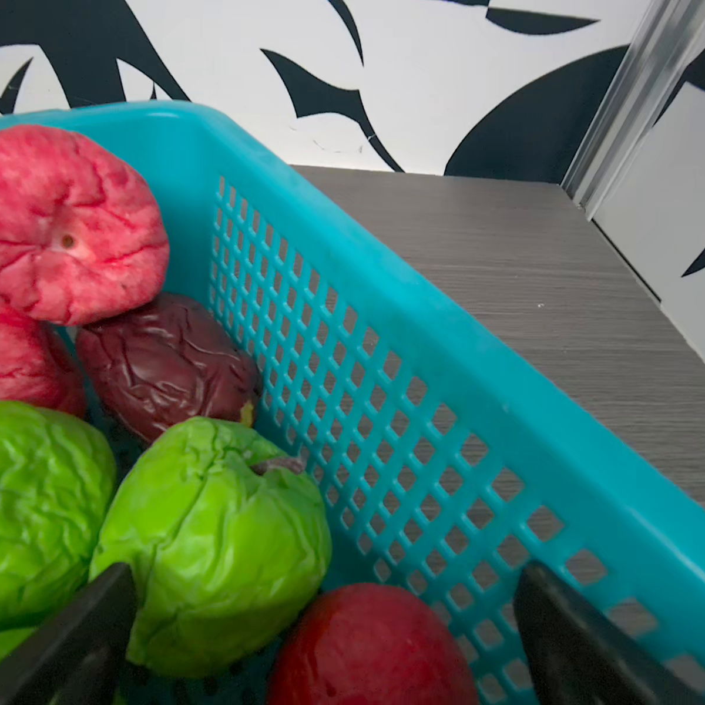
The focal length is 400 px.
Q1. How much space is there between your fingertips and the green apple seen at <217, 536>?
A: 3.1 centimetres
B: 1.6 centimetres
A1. A

